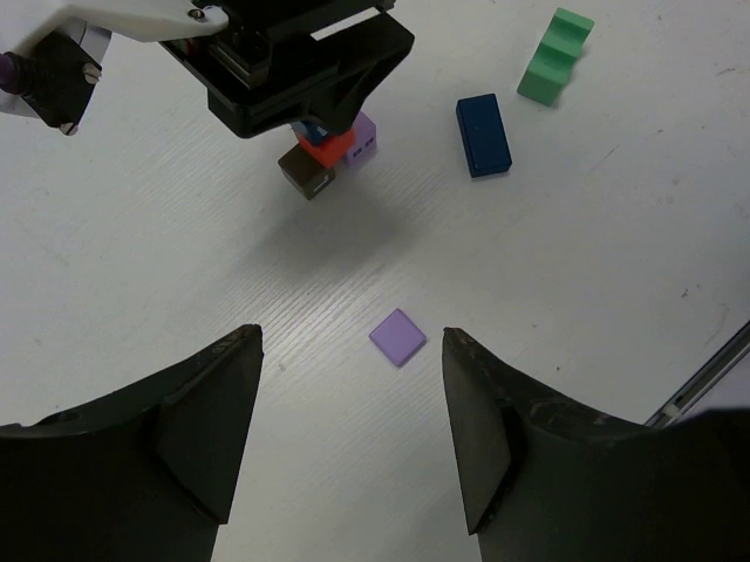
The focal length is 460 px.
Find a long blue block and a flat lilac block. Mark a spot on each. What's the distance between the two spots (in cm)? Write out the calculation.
Long blue block: at (484, 135), depth ≈ 34.7 cm
Flat lilac block: at (399, 337), depth ≈ 32.6 cm
Offset across the image ≈ 16.5 cm
Depth offset = 34.7 - 32.6 = 2.1 cm
Distance = sqrt(offset across the image^2 + depth offset^2) = sqrt(16.5^2 + 2.1^2) = 16.6 cm
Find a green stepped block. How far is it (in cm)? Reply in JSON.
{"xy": [557, 56], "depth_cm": 34.3}
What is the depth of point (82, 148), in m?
0.375
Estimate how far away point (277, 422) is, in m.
0.334
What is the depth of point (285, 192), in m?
0.361
